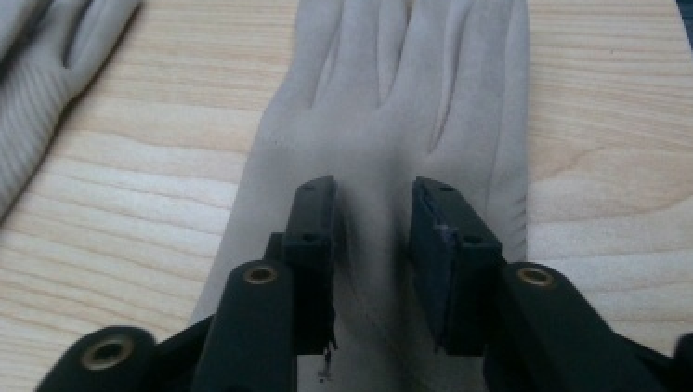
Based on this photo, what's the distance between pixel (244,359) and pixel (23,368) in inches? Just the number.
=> 4.0
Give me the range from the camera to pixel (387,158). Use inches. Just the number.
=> 4.2
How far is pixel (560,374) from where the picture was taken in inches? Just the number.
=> 1.9
